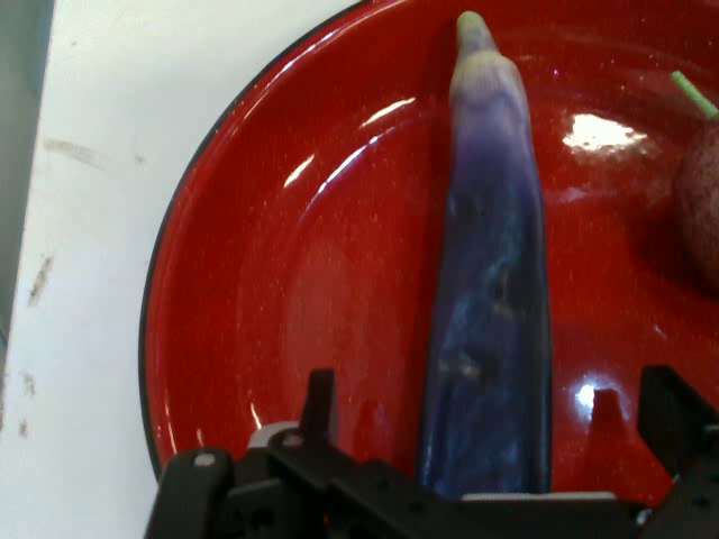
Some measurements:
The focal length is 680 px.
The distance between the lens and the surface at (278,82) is 23.3 centimeters.
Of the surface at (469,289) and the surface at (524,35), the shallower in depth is the surface at (469,289).
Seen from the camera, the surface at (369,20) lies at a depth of 23.4 centimeters.
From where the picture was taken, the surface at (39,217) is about 26.4 centimeters away.
